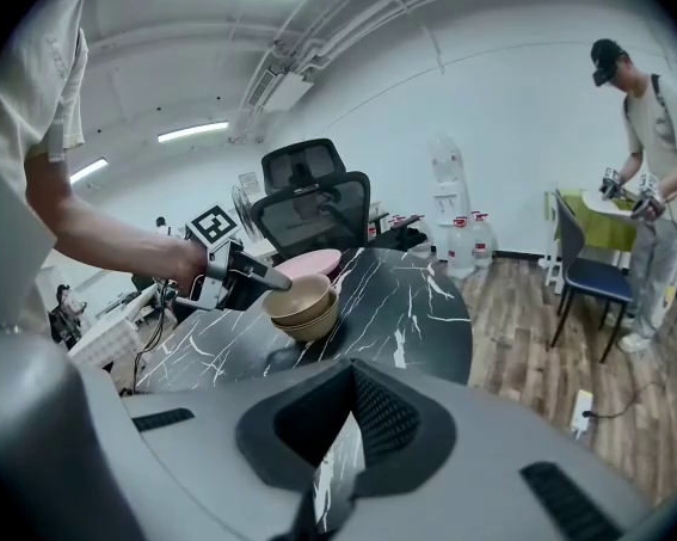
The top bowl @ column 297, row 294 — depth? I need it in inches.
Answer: 13.1 in
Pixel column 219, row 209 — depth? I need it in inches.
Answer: 10.1 in
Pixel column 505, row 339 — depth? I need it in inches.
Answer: 30.9 in
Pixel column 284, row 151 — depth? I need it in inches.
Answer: 22.7 in
